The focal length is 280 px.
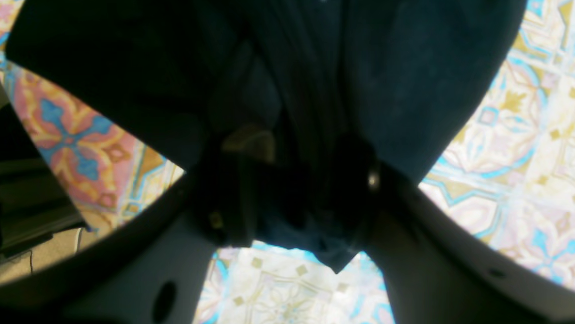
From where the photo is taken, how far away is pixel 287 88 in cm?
17.2

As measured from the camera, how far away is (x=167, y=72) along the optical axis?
6.75 inches

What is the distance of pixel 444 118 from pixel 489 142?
0.169ft

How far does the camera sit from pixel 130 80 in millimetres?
172

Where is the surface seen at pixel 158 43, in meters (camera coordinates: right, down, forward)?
(-0.078, -0.071, 0.169)

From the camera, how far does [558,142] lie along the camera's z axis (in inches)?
7.76

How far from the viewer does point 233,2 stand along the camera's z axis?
168 millimetres

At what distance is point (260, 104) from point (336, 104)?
0.157ft

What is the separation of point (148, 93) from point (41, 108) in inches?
3.26

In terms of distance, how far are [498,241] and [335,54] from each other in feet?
0.600

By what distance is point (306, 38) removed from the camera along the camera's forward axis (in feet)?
0.549

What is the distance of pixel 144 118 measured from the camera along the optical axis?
0.178 m

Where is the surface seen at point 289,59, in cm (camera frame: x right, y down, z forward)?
(0.1, -6.2, 17.0)

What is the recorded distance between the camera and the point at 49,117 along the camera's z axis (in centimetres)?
18.9

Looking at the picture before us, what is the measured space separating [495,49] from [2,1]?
32.7cm

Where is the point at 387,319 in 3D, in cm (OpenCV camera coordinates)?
(7.8, 12.2, 20.8)

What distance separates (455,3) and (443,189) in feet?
0.398

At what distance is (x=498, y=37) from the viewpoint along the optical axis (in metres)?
0.178
